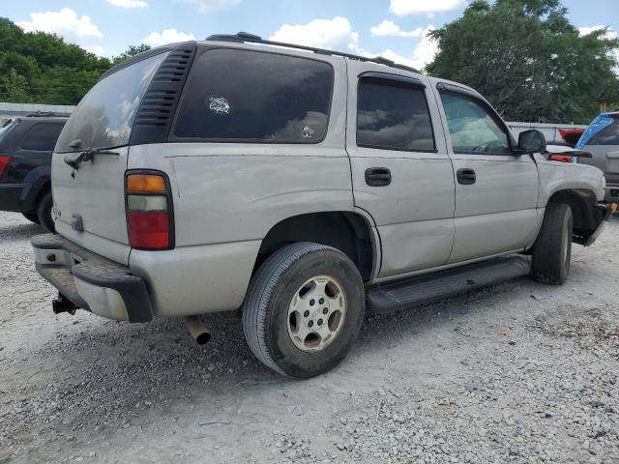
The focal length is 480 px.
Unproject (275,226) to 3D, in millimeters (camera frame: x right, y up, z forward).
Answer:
(-199, 31, 2783)

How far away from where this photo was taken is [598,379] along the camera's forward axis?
2.87 meters

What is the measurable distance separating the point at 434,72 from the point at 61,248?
150 feet

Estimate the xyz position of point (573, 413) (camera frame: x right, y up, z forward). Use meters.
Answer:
(1.38, -0.95, 2.52)

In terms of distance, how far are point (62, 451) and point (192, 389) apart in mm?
742

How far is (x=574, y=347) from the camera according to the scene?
3312 mm

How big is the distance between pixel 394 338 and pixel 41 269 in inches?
96.0

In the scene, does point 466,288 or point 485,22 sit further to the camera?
point 485,22

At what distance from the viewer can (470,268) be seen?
3990 mm

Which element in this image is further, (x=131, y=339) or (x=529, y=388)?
(x=131, y=339)

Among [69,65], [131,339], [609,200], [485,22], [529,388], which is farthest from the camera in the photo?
[69,65]

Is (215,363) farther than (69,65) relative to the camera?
No

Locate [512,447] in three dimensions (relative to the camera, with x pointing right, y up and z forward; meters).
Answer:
(0.95, -1.01, 2.25)

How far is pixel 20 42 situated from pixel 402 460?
202 ft

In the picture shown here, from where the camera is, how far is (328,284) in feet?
9.32

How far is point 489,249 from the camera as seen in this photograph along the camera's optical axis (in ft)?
13.1

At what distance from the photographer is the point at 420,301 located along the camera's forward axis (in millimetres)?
3281

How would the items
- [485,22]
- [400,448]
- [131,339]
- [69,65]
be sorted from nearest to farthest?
[400,448]
[131,339]
[485,22]
[69,65]

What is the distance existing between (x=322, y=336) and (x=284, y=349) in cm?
28

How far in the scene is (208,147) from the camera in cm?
240

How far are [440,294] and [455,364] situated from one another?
54 centimetres

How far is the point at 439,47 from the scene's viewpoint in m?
42.9

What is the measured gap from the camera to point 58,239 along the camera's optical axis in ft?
10.5
